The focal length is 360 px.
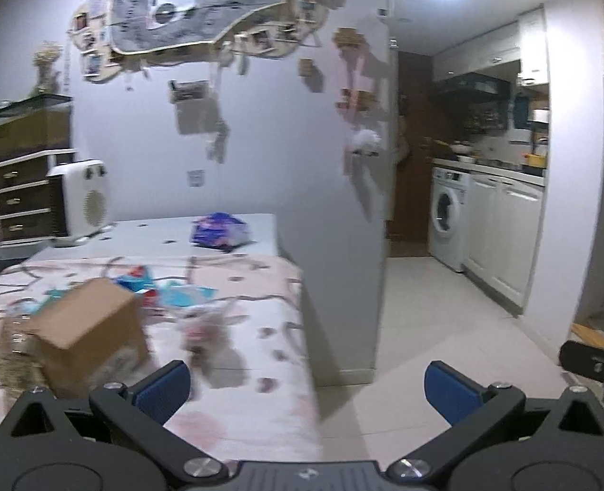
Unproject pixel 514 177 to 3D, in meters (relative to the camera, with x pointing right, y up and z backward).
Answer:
(1.333, 0.461, -1.930)

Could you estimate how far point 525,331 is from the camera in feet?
5.868

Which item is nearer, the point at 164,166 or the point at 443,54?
the point at 164,166

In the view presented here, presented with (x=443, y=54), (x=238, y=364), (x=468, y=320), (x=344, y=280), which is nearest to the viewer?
(x=238, y=364)

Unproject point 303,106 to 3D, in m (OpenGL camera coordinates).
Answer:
(0.005, 0.470, -1.139)

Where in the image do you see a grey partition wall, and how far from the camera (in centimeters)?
[332, 172], 120.8 centimeters

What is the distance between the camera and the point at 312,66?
1101mm

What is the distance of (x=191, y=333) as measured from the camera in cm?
43.6

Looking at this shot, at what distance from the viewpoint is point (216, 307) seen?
50.9cm

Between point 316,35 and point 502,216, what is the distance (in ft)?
5.650

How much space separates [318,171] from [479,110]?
2599mm

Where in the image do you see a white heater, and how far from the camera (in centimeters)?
(82, 201), 88.3 centimeters

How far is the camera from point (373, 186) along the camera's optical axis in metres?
1.232

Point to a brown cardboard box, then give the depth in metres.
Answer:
[89, 334], 0.275 metres

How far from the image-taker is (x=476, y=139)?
10.182ft

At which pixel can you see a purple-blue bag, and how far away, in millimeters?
[219,230], 800 millimeters

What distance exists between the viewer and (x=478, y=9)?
1.743m

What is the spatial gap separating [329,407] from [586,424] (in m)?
1.380

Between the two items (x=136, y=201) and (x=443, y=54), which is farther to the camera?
(x=443, y=54)

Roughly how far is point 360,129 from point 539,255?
134.1cm

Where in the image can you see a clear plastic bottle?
(15, 329)

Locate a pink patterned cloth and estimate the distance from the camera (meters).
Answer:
(256, 315), 0.479 meters

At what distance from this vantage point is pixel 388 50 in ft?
3.594
